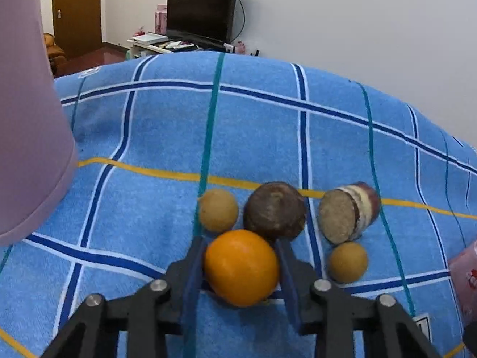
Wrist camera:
Measured from the camera, the blue checked cloth at [287, 122] is 180 mm away.
The orange at [241, 264] measures 35 mm across.
The direct distance between the blue checked cloth at [287, 122] and the orange at [241, 264] works out to 130 mm.
